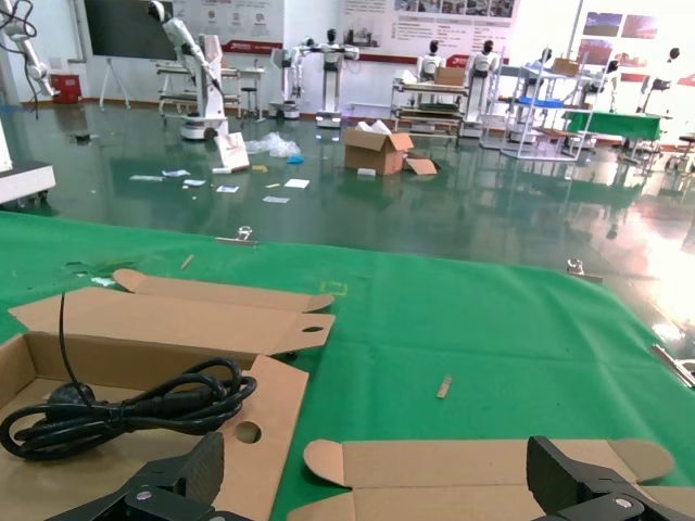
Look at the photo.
Weighing the spot at pixel [171, 135] against the spot at pixel [386, 415] for camera distance, the nearer is the spot at pixel [386, 415].
In this photo, of the spot at pixel [475, 497] and the spot at pixel [408, 190], the one closer to the camera is the spot at pixel [475, 497].
Comparing the spot at pixel [453, 416] with the spot at pixel [173, 54], the object at greater depth is the spot at pixel [173, 54].
The range from the camera to the spot at pixel [329, 214] is 10.1 ft.
Between the spot at pixel [386, 415] and the spot at pixel [173, 54], the distance is 19.7 ft.
